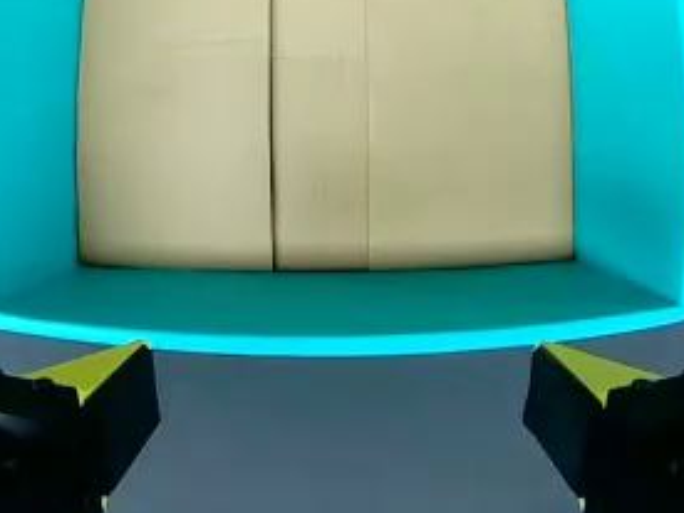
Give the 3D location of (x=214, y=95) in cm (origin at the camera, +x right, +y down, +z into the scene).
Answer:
(-8.6, -10.5, 32.9)

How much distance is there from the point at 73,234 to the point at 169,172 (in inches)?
3.42

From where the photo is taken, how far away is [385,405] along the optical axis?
375 mm

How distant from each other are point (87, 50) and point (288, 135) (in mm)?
162

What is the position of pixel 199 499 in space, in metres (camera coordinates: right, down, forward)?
(-0.116, 0.207, 0.394)

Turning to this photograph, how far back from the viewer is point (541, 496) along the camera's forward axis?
39.5cm

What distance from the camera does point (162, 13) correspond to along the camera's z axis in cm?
31.8

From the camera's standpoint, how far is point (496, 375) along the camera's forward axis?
37.1cm

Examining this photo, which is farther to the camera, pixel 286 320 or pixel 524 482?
pixel 524 482

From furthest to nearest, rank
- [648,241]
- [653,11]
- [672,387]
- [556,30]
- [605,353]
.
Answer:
[605,353], [556,30], [648,241], [653,11], [672,387]

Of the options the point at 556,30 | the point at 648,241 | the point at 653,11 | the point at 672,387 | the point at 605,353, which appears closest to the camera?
the point at 672,387

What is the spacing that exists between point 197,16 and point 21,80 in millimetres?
128

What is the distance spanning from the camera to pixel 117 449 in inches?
3.59

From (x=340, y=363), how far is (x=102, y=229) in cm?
19.3

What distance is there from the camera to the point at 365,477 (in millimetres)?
388

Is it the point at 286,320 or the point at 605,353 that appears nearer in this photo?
the point at 286,320

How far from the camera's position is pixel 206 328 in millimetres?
230

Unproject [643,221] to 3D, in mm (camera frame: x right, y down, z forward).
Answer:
(166, -13, 256)

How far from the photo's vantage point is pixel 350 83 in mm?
329

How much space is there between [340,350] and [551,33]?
0.863ft

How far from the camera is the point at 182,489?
0.392 meters

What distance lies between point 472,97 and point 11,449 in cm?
32.9

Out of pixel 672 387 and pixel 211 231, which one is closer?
pixel 672 387
